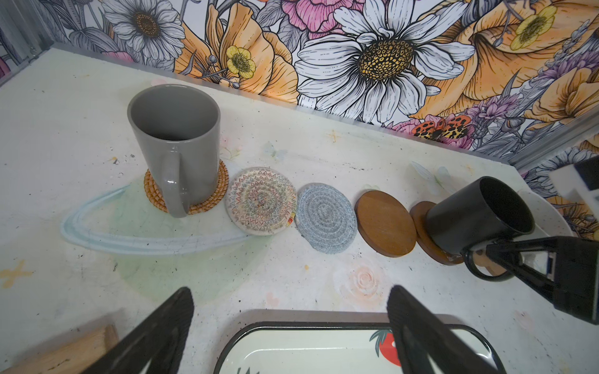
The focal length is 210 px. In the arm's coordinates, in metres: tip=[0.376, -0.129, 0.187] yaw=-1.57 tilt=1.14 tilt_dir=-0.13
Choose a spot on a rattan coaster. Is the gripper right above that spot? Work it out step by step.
Rattan coaster: at (209, 203)
Spot straight below the gripper: (247, 331)
Error right in the image ≈ -0.066 m
Error up in the image ≈ 0.136 m
Image right, in the arm's axes = (cos(yaw), sin(yaw)) = (cos(-1.57), sin(-1.57)) = (0.001, -1.000)
Image up, in the arm's axes = (-sin(yaw), cos(yaw)) = (1.000, 0.001)
Move = error right × image right + error up × image up = -0.066 × (0.001, -1.000) + 0.136 × (1.000, 0.001) = (0.136, 0.066) m
Goal = tip + move = (0.376, -0.129) + (0.136, 0.066) = (0.512, -0.063) m
Distance to move = √(0.136² + 0.066²) = 0.151 m
Lined up (within 0.02 m)? 0.151 ≥ 0.02, so no
